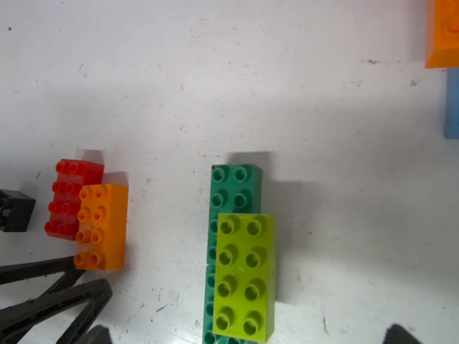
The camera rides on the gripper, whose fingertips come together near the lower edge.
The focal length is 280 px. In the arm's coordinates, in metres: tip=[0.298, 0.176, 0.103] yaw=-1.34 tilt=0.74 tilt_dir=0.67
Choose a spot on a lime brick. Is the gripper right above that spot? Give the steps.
Lime brick: at (244, 276)
Spot straight below the gripper: (299, 294)
Error right in the image ≈ -0.023 m
Error up in the image ≈ 0.014 m
Image right, in the arm's axes = (cos(yaw), sin(yaw)) = (cos(-1.34), sin(-1.34)) = (0.229, -0.973)
Image up, in the arm's axes = (-sin(yaw), cos(yaw)) = (0.973, 0.229)
Move = error right * image right + error up * image up = -0.023 * (0.229, -0.973) + 0.014 * (0.973, 0.229) = (0.008, 0.026) m
Target = tip + move = (0.298, 0.176) + (0.008, 0.026) = (0.306, 0.202) m
Distance to move = sqrt(0.008^2 + 0.026^2) = 0.027 m
Lined up (within 0.02 m)? 0.027 >= 0.02, so no
